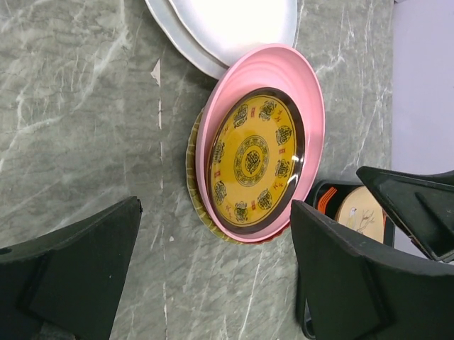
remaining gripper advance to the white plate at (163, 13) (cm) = 15.4
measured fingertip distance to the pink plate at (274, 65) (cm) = 18.8
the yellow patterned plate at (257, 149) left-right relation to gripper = right
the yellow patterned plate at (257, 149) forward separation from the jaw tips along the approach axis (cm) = 12.7
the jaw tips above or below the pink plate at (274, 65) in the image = below
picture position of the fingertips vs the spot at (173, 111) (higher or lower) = lower
